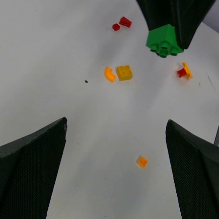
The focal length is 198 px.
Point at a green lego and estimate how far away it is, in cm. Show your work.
Position in the image: (164, 42)
Edge pixels: (150, 48), (176, 37)
Apparent size = √((176 − 150)² + (48 − 37)²) = 28 px
Real size ≈ 3.1 cm
Distance from the camera = focal length × real size ÷ apparent size = 198 × 3.1 ÷ 28 = 21.9 cm
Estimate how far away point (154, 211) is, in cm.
38.5
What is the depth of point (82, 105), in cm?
43.5
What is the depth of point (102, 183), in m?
0.379
